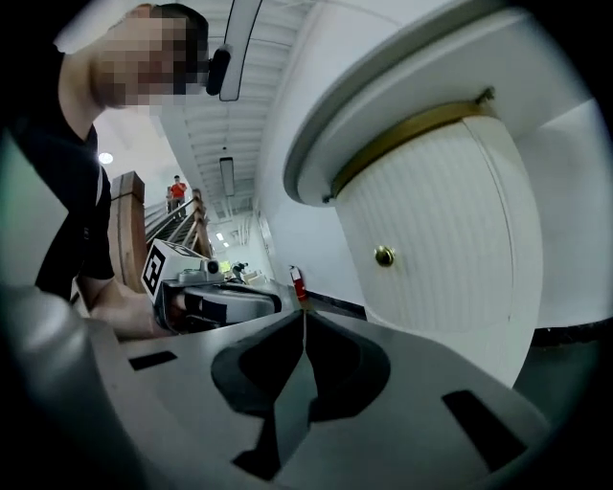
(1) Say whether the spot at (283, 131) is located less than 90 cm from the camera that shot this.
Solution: no
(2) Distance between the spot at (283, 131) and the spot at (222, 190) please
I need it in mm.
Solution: Estimated: 2511 mm.
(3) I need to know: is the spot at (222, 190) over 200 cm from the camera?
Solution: yes
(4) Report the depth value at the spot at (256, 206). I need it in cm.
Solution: It's roughly 374 cm from the lens.
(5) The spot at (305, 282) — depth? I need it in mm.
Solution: It's roughly 1987 mm from the lens.
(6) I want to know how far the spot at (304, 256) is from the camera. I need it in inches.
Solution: It's 70 in away.
